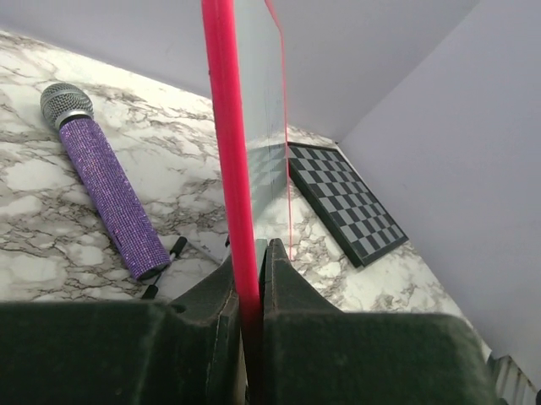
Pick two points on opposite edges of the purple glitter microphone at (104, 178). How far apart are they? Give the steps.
Actual span ≈ 3.7 cm
Edges: (87, 188), (122, 169)
Span in the image = √((122 - 87)² + (188 - 169)²) = 40 px
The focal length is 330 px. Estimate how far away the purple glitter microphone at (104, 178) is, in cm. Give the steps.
Distance = focal length × actual span / span in the image = 330 × 3.7 / 40 = 30.5 cm
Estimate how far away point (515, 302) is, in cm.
79.4
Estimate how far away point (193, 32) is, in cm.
55.9
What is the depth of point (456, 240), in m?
0.874
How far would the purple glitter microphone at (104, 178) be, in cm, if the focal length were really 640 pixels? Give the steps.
Distance = focal length × actual span / span in the image = 640 × 3.7 / 40 = 59.2 cm
